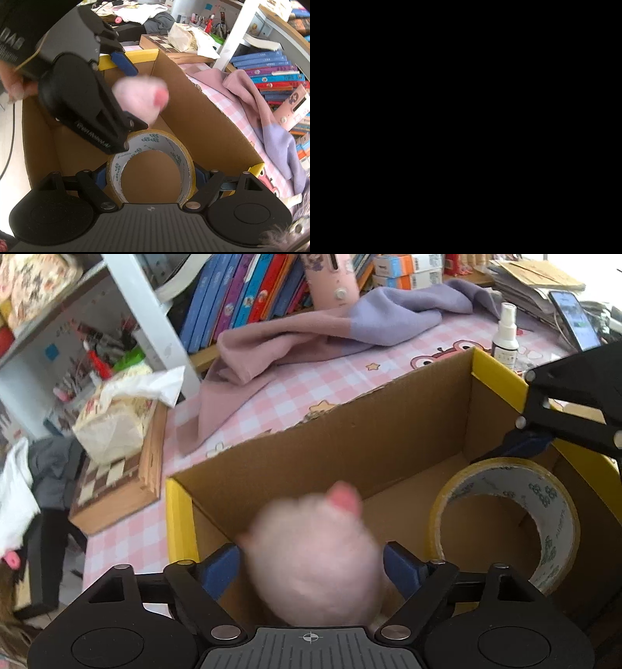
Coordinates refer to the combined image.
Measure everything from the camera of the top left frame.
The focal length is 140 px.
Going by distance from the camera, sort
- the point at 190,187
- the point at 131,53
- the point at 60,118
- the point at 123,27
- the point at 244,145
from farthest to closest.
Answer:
the point at 123,27, the point at 131,53, the point at 244,145, the point at 190,187, the point at 60,118

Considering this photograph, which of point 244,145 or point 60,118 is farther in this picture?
point 244,145

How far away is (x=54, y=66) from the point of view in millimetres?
60

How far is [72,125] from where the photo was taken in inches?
3.22

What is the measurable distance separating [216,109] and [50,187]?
0.189 m

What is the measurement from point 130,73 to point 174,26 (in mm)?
300

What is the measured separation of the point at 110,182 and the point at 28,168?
69mm

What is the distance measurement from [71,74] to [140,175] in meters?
0.174

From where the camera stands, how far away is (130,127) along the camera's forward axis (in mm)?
133

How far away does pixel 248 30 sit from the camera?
324mm

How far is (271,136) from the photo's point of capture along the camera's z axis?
278mm

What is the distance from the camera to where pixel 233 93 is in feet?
1.174

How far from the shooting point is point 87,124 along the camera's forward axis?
0.277 feet

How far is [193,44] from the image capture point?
0.348 metres

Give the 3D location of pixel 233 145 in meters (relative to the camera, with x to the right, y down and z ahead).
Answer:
(0.107, 0.021, 0.163)

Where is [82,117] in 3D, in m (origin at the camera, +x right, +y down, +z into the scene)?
(-0.040, -0.007, 0.079)

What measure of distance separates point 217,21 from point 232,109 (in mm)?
539

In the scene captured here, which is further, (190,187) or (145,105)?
(145,105)

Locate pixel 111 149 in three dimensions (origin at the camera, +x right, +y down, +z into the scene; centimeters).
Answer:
(-3.0, 1.6, 11.1)

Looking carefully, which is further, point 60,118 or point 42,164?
point 42,164

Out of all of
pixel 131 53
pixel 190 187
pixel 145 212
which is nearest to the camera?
pixel 145 212

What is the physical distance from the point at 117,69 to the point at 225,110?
0.990 feet

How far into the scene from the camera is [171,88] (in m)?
0.227
